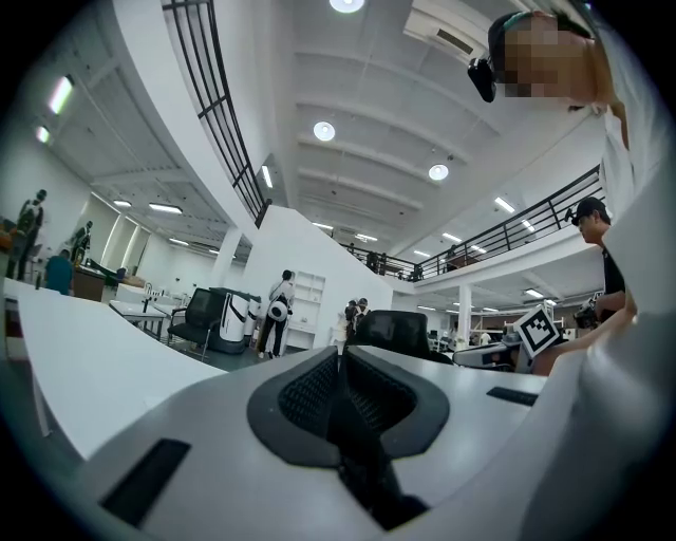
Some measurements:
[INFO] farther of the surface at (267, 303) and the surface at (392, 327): surface at (267, 303)
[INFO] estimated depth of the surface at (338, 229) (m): 8.51
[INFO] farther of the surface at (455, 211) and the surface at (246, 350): surface at (455, 211)
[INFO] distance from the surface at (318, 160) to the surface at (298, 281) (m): 4.37
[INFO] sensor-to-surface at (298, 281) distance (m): 3.63
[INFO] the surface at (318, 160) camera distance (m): 4.98
